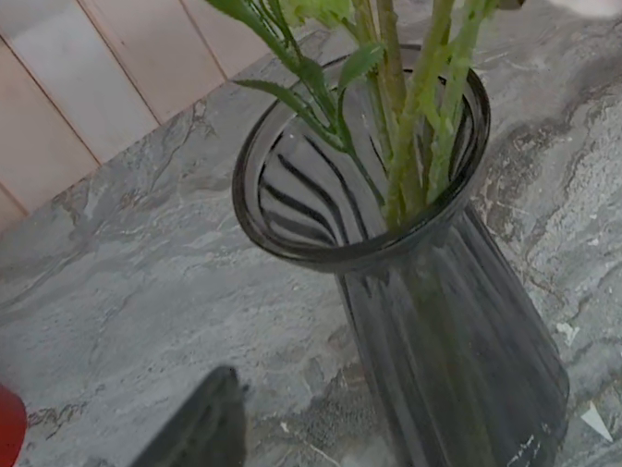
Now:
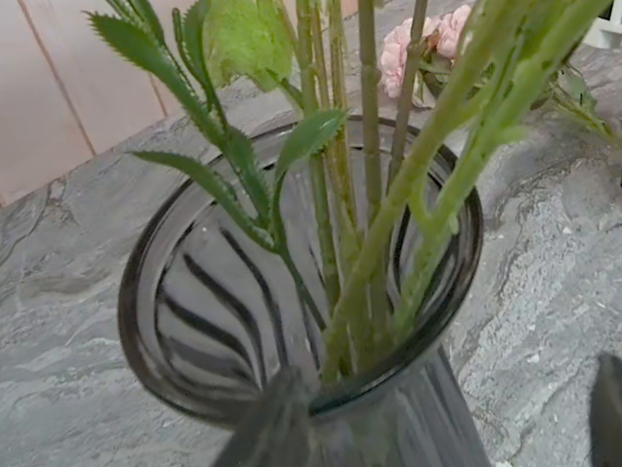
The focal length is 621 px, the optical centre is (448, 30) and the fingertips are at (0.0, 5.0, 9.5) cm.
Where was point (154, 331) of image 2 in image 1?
[258, 207]
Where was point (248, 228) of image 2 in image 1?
[323, 134]
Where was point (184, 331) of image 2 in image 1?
[280, 207]
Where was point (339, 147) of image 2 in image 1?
[387, 70]
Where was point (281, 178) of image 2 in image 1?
[342, 95]
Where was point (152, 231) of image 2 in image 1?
[252, 138]
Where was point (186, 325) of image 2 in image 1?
[281, 203]
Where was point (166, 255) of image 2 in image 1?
[264, 155]
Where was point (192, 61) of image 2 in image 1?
[272, 10]
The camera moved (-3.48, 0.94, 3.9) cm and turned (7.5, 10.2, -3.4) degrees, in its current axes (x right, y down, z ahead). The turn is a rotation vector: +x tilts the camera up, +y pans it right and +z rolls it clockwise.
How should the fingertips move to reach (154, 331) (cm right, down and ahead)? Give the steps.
In image 1: (258, 207)
Lens distortion: small
Corrected for the turn = (258, 207) rotated by (-7.5, -10.2, 3.4) degrees = (101, 300)
Parallax in x = 101 - 154 = -53 px
Pixels from centre = 101 - 448 = -347 px
Depth = (focal length * move right - pixels from centre * move ahead) / parallax = (621 * (-3.48) - (-347) * 3.9) / (-53) = (-2161.08 - (-1353.3)) / (-53) = -807.78 / (-53) = 15.2 cm
Right of the camera ~ -7.2 cm
Down from the camera ~ 6.9 cm
From the fingertips = (right, down, depth) - fingertips = (-7.2, 6.9, 15.2) - (0.0, 5.0, 9.5) = (-7.2, 1.9, 5.7) cm
If I closed now, would that point be between the fingertips? no
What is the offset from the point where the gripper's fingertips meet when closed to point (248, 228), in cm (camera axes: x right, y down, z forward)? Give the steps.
In image 1: (323, 134)
Lens distortion: small
Corrected for the turn = (323, 134) rotated by (-7.5, -10.2, 3.4) degrees = (187, 217)
Parallax in x = 187 - 248 = -61 px
Pixels from centre = 187 - 448 = -261 px
Depth = (focal length * move right - pixels from centre * move ahead) / parallax = (621 * (-3.48) - (-261) * 3.9) / (-61) = (-2161.08 - (-1017.9)) / (-61) = -1143.18 / (-61) = 18.7 cm
Right of the camera ~ -6.0 cm
Down from the camera ~ 5.6 cm
From the fingertips = (right, down, depth) - fingertips = (-6.0, 5.6, 18.7) - (0.0, 5.0, 9.5) = (-6.0, 0.6, 9.2) cm
If I closed now, would that point be between the fingertips? no
